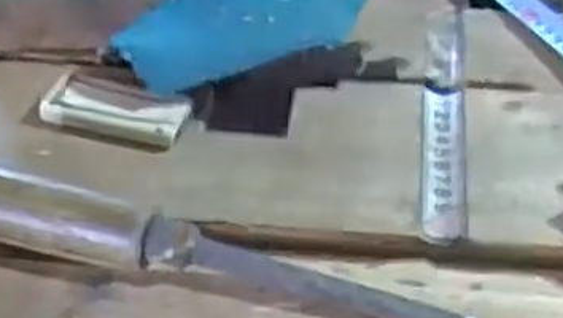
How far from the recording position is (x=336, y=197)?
45.8 centimetres

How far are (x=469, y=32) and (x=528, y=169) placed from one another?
121mm

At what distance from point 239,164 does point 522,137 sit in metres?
0.15

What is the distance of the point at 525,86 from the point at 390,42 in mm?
84

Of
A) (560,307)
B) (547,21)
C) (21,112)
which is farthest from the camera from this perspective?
(547,21)

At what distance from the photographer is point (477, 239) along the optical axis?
1.470 ft

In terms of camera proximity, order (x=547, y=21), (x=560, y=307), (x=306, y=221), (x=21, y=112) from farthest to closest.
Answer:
(x=547, y=21)
(x=21, y=112)
(x=306, y=221)
(x=560, y=307)

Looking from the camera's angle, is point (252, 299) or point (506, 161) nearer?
point (252, 299)

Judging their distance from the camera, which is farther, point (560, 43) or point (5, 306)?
point (560, 43)

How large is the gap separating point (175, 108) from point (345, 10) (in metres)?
0.11

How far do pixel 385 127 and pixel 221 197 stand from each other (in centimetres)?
9.5

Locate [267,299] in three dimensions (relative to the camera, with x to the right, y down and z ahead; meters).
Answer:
(-0.006, 0.062, 0.422)

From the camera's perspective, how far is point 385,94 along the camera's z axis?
51.7 centimetres

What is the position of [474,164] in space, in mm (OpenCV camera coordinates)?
(98, 3, 476)

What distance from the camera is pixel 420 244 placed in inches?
17.67

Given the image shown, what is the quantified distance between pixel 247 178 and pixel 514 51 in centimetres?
18.5

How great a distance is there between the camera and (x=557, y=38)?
55.2 centimetres

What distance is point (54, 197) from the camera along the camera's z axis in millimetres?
437

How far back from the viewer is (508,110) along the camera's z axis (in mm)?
509

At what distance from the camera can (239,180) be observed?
472 mm

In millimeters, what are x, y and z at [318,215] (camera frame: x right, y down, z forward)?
(18, 27, 452)

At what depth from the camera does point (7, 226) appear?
1.440 ft
